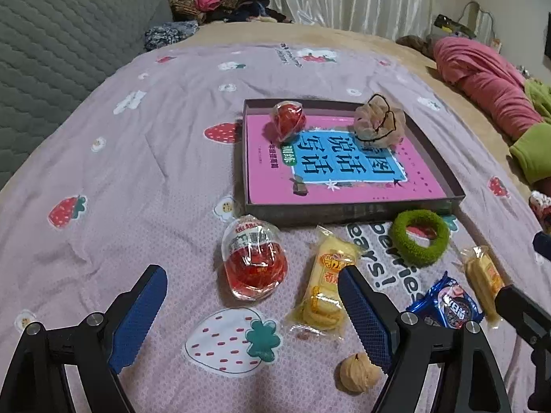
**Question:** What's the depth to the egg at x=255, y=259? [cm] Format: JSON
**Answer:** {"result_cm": 18.6}

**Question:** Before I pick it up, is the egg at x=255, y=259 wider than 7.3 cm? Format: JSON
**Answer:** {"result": false}

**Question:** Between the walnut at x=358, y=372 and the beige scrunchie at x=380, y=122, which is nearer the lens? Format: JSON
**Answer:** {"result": "walnut"}

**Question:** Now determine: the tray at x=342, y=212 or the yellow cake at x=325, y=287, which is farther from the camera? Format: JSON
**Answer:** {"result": "tray"}

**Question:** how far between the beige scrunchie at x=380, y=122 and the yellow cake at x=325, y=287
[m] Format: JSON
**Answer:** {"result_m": 0.291}

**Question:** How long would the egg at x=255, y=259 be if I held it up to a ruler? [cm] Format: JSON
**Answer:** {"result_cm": 7.3}

